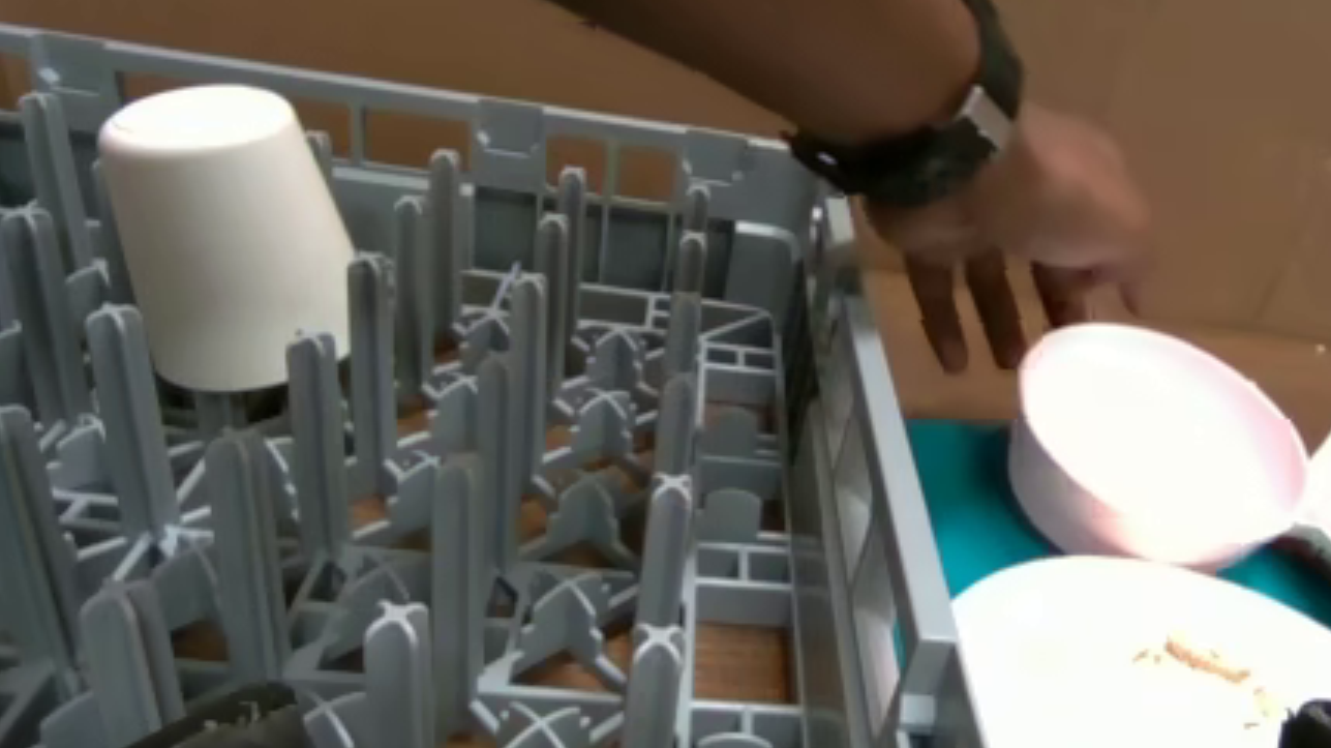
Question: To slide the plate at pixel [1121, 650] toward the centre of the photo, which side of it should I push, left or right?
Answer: Right

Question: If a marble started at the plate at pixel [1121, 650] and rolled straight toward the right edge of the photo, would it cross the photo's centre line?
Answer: No

